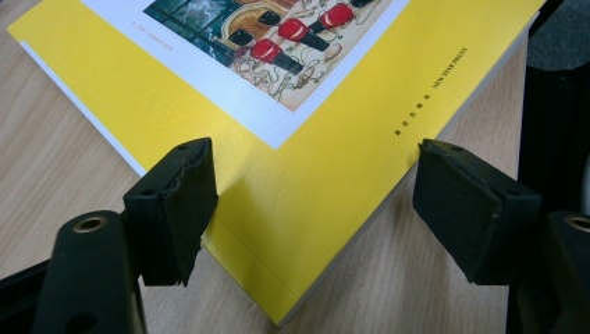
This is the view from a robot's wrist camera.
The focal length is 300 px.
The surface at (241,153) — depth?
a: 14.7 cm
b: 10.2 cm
b: 10.2 cm
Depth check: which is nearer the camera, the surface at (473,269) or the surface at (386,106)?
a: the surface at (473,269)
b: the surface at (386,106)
a: the surface at (473,269)
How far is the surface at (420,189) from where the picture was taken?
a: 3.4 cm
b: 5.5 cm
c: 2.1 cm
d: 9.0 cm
d: 9.0 cm
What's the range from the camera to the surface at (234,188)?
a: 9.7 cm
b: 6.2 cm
a: 9.7 cm
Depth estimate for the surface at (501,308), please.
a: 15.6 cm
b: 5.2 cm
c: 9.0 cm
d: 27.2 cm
c: 9.0 cm
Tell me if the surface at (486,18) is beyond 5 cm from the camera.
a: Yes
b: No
a: Yes
